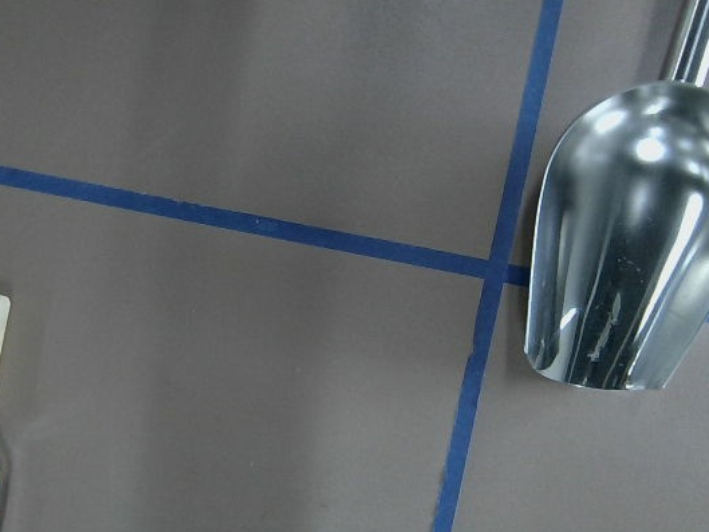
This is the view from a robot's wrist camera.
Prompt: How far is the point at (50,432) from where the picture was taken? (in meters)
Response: 0.323 meters

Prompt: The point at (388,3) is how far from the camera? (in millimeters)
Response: 321 millimeters

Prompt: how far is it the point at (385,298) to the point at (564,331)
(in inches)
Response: 3.5 inches

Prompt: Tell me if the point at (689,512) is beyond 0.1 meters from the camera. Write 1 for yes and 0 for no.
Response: 1

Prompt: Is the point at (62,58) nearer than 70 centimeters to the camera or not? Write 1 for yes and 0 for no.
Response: 1

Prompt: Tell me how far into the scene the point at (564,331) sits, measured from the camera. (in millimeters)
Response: 304 millimeters

